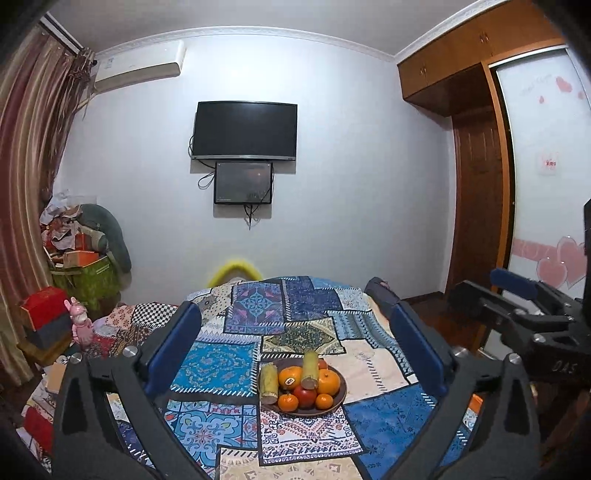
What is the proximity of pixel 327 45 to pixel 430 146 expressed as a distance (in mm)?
1381

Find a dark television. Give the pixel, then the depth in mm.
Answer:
[245,130], 1412 mm

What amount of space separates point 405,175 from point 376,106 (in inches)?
26.66

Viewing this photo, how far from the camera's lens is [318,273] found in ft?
5.833

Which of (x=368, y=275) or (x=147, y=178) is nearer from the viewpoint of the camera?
(x=147, y=178)

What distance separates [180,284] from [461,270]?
258.3 centimetres

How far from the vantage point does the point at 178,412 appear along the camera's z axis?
0.295 metres

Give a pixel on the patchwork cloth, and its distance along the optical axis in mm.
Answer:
(221, 365), 480 mm

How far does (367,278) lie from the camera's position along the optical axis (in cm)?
190.0

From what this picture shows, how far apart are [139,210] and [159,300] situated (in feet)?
2.329

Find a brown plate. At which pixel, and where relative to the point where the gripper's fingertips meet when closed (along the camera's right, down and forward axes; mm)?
[341, 397], offset (93, 294, 248)

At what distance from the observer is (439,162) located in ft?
6.255

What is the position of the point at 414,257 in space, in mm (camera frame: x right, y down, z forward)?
(1155, 192, 1998)

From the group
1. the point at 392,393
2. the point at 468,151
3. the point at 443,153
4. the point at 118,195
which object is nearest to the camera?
the point at 392,393

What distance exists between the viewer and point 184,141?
1.382 meters

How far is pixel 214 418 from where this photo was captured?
297 millimetres

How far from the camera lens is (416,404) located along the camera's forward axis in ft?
1.092

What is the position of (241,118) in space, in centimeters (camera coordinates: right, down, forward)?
(-38.4, -82.9, 138.9)

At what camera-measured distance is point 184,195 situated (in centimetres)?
145.0
